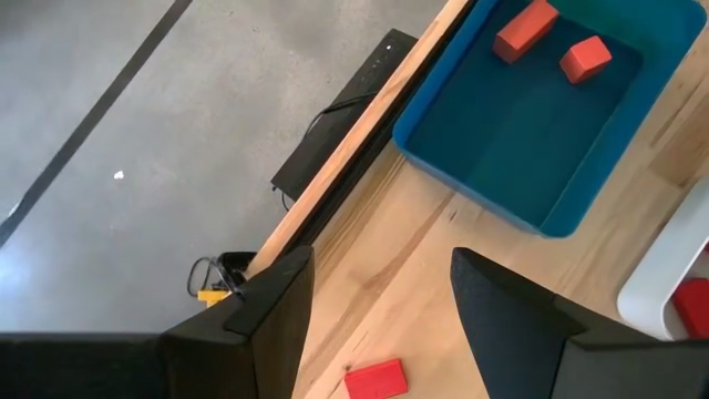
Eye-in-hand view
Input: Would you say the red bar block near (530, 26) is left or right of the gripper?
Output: right
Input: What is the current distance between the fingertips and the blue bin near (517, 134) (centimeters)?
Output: 33.8 cm
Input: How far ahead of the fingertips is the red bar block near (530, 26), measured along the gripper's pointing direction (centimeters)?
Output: 31.8 cm
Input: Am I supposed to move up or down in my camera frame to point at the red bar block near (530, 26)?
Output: up
